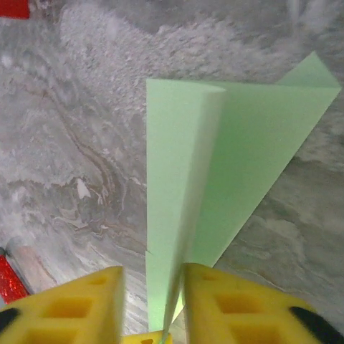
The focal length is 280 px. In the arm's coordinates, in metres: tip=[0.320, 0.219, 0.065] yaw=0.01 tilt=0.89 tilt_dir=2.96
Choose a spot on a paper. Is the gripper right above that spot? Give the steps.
Paper: at (258, 143)
Going straight down, the gripper lands at: (239, 231)
Gap right in the picture ≈ 0.009 m
Gap up in the picture ≈ 0.042 m
Picture right, in the arm's axes = (cos(yaw), sin(yaw)) = (cos(0.01), sin(0.01)) = (1.000, 0.010)
Picture up, in the arm's axes = (-sin(yaw), cos(yaw)) = (-0.010, 1.000)
Move = gap right * picture right + gap up * picture up = 0.009 * (1.000, 0.010) + 0.042 * (-0.010, 1.000) = (0.009, 0.042) m
Goal = tip + move = (0.320, 0.219) + (0.009, 0.042) = (0.329, 0.261) m
Distance to move = sqrt(0.009^2 + 0.042^2) = 0.043 m
Lined up (within 0.02 m)? 0.043 >= 0.02, so no
